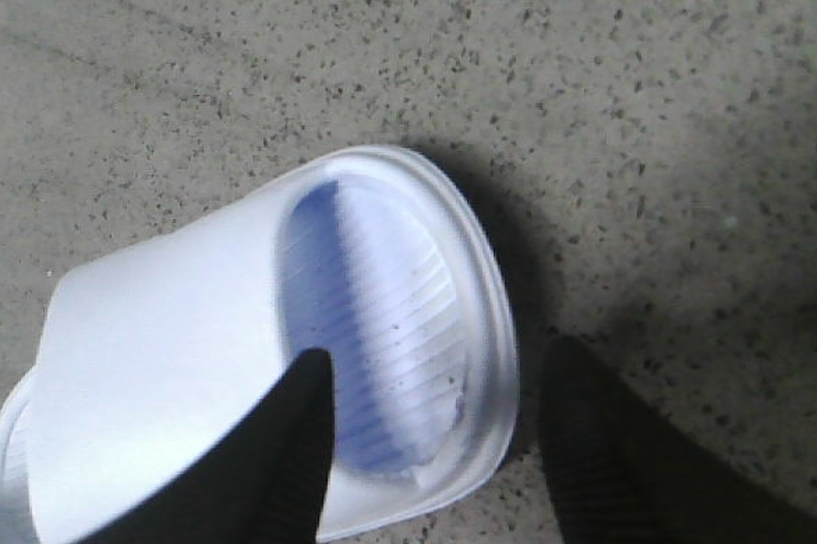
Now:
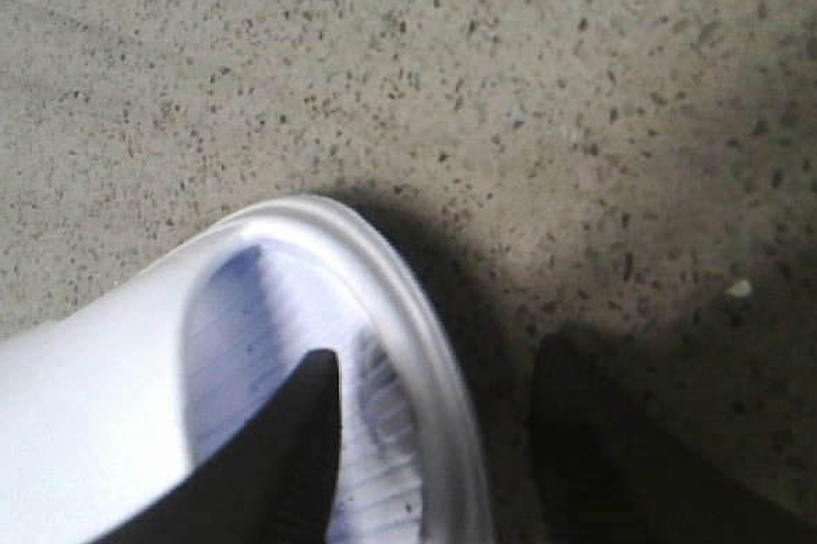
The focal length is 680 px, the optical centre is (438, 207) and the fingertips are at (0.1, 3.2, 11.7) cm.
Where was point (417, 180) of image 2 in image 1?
[471, 138]
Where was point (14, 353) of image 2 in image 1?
[134, 255]
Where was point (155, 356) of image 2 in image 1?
[257, 256]
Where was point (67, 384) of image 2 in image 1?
[179, 279]
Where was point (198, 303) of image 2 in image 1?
[288, 224]
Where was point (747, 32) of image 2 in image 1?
[749, 23]
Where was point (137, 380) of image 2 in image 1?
[240, 277]
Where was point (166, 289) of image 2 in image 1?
[263, 209]
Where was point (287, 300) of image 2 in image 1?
[358, 228]
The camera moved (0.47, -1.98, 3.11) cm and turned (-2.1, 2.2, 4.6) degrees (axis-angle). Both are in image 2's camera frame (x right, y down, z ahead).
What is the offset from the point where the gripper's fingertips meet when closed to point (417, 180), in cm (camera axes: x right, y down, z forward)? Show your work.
Match in image 1: (471, 138)
Lens distortion: small
With the camera's turn undone = (471, 138) rotated by (2.1, -2.2, -4.6) degrees = (438, 111)
Parallax in y = 111 - 180 = -69 px
Pixels from centre = 111 - 207 = -96 px
Depth = (focal length × move down - pixels from centre × move ahead) / parallax = (680 × (-1.98) - (-96) × 3.11) / (-69) = (-1346.4 - (-298.56)) / (-69) = -1047.84 / (-69) = 15.2 cm
Right of the camera = (x - centre x) × depth / focal length = (417 - 438) × 15.2 / 680 = -0.5 cm
Down from the camera = (y - centre y) × depth / focal length = (180 - 207) × 15.2 / 680 = -0.6 cm
Offset = (right, down, depth) - fingertips = (-0.5, -0.6, 15.2) - (0.1, 3.2, 11.7) = (-0.6, -3.8, 3.5) cm
Would closing now pinch that exact spot? no
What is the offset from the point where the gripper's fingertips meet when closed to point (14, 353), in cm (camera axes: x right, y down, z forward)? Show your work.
Match in image 1: (134, 255)
Lens distortion: small
With the camera's turn undone = (134, 255) rotated by (2.1, -2.2, -4.6) degrees = (107, 256)
Parallax in y = 256 - 353 = -97 px
Pixels from centre = 256 - 207 = 49 px
Depth = (focal length × move down - pixels from centre × move ahead) / parallax = (680 × (-1.98) - 49 × 3.11) / (-97) = (-1346.4 - 152.39) / (-97) = -1498.79 / (-97) = 15.5 cm
Right of the camera = (x - centre x) × depth / focal length = (14 - 438) × 15.5 / 680 = -9.7 cm
Down from the camera = (y - centre y) × depth / focal length = (353 - 207) × 15.5 / 680 = 3.3 cm
Offset = (right, down, depth) - fingertips = (-9.7, 3.3, 15.5) - (0.1, 3.2, 11.7) = (-9.8, 0.1, 3.8) cm
Would closing now pinch that exact spot? no
